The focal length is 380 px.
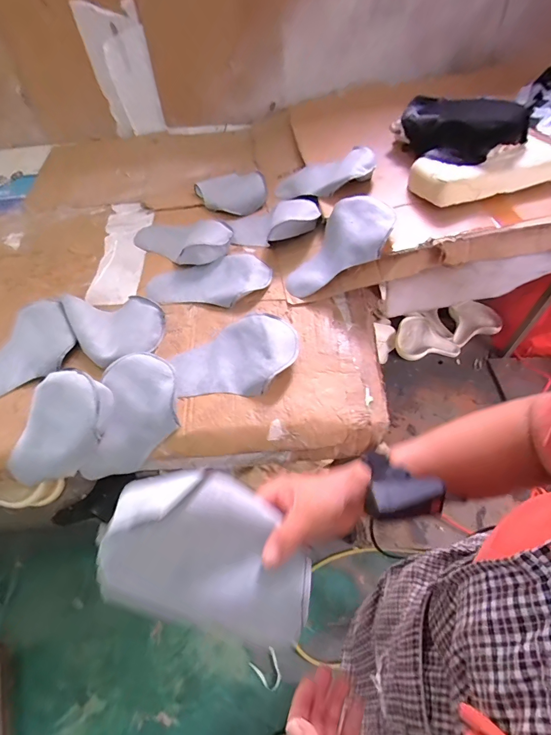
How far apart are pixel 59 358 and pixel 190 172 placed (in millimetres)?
823

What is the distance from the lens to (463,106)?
0.85 meters

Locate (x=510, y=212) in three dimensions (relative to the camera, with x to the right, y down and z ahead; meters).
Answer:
(0.504, -0.332, 0.820)

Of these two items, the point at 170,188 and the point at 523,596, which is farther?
the point at 170,188

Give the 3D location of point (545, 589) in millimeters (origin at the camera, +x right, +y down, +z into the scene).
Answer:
(148, 121, 208)

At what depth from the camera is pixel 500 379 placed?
4.916 ft

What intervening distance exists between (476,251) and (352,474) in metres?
0.66

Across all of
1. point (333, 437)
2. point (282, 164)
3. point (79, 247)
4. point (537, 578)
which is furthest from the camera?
point (282, 164)

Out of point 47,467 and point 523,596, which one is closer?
point 523,596

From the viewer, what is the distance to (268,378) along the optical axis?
0.69 meters

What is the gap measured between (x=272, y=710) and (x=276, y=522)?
1.05m

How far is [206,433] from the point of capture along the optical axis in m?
0.68

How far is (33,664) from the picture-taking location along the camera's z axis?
1.09 metres

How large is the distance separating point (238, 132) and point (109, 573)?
56.73 inches

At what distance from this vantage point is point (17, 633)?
3.657 feet

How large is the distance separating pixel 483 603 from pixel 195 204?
109.7 centimetres

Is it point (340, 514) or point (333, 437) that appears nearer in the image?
point (340, 514)

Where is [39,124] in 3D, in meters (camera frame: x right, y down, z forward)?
(-0.844, -0.869, 1.368)

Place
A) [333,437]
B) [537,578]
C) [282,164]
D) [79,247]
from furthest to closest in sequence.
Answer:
[282,164] > [79,247] > [333,437] > [537,578]

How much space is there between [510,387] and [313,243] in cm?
107.7

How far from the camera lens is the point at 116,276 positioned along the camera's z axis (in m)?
0.93

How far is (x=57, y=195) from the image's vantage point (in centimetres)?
113.4

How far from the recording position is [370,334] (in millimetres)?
852
